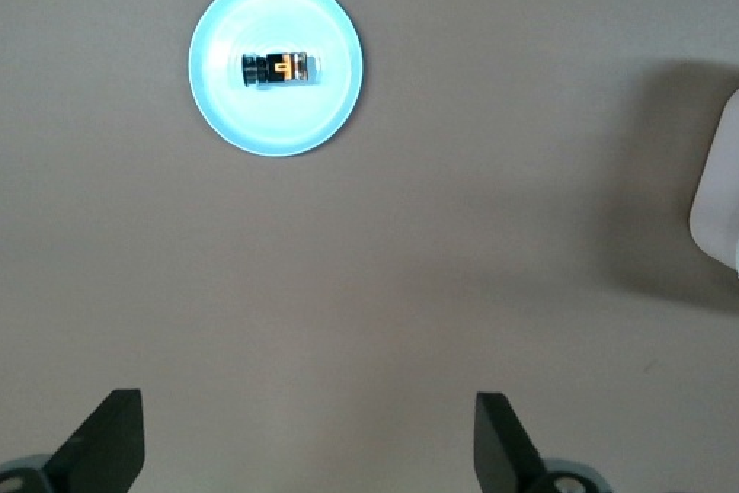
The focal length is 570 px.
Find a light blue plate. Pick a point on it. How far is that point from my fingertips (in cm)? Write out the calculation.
Where the fingertips would meet: pixel (309, 422), depth ~ 16.4 cm
Light blue plate: pixel (271, 13), depth ~ 59.2 cm
Forward = object depth - fingertip depth = 59.2 - 16.4 = 42.8 cm
Right of the fingertips ~ -6.7 cm
Down from the fingertips ~ -26.9 cm
Total distance = sqrt(forward**2 + right**2 + down**2) = sqrt(42.8**2 + (-6.7)**2 + (-26.9)**2) = 51.0 cm
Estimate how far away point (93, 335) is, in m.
0.678
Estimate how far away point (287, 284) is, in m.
0.651
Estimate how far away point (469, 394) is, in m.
0.661
